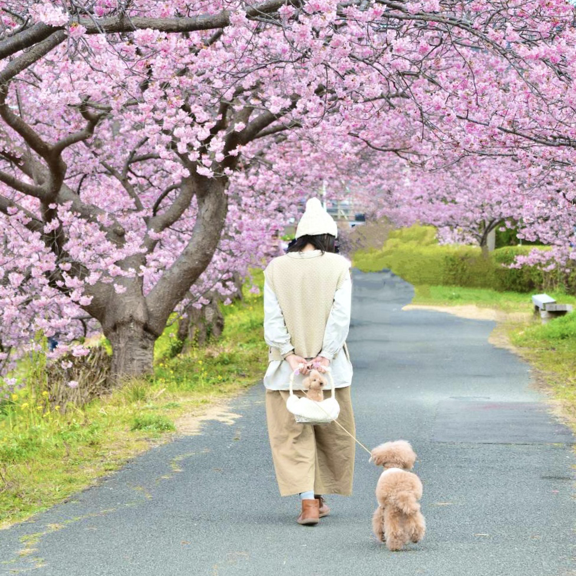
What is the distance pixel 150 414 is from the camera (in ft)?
61.5

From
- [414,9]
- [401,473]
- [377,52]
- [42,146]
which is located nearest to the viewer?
[401,473]

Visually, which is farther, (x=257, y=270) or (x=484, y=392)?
(x=257, y=270)

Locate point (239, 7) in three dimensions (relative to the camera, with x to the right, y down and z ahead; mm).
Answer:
(-376, -2177, 13836)

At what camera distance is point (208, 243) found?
25.1 m

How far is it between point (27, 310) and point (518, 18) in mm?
11450

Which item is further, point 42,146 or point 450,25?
point 42,146

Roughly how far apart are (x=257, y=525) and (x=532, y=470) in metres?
3.83

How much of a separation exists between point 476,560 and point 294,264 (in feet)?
9.11

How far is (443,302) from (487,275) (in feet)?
30.5

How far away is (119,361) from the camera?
2533cm

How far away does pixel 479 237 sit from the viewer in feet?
244

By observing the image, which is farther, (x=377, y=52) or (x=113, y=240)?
(x=113, y=240)

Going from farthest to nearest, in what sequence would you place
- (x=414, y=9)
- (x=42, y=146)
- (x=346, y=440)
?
(x=42, y=146)
(x=414, y=9)
(x=346, y=440)

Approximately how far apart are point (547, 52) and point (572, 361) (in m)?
14.2

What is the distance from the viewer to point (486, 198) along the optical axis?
5262 centimetres

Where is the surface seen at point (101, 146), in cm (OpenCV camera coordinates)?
(-277, -210, 2642)

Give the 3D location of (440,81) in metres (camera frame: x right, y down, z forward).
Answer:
(1.68, -2.28, 19.62)

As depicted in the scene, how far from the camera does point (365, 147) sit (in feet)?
101

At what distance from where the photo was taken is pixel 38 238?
2222 cm

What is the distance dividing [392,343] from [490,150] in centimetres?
1686

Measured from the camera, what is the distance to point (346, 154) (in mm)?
23000

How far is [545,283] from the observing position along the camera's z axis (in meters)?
63.7
